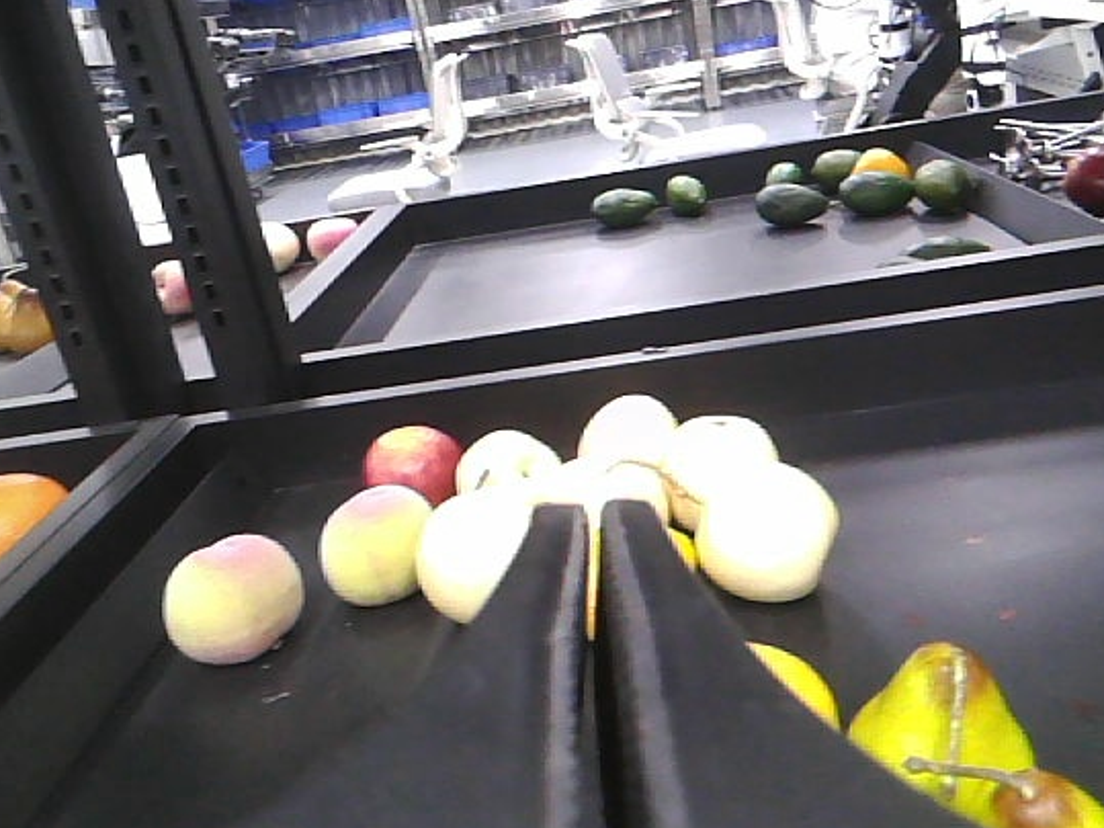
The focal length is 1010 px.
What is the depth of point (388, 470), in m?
0.735
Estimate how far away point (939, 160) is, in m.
1.344
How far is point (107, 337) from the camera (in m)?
0.904
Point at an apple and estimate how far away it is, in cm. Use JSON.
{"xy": [232, 599], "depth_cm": 62.4}
